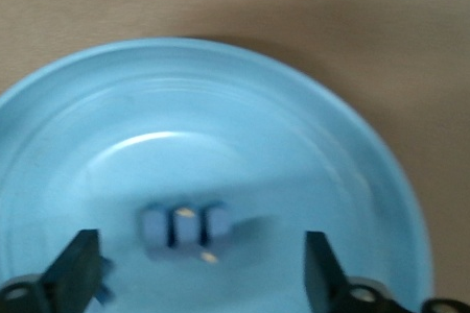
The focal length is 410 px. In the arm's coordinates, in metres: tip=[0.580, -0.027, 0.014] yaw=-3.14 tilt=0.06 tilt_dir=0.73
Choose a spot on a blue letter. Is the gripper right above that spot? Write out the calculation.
Blue letter: at (185, 229)
Spot straight below the gripper: (203, 251)
Offset right in the image ≈ -0.007 m
Offset up in the image ≈ 0.009 m
Image right, in the arm's axes = (cos(yaw), sin(yaw)) = (cos(-3.14), sin(-3.14)) = (-1.000, -0.002)
Image up, in the arm's axes = (-sin(yaw), cos(yaw)) = (0.002, -1.000)
Move = offset right × image right + offset up × image up = -0.007 × (-1.000, -0.002) + 0.009 × (0.002, -1.000) = (0.007, -0.009) m
Goal = tip + move = (0.580, -0.027) + (0.007, -0.009) = (0.587, -0.036) m
Length of the move = √(0.007² + (-0.009)²) = 0.011 m
Lined up (within 0.02 m)? 0.011 < 0.02, so yes
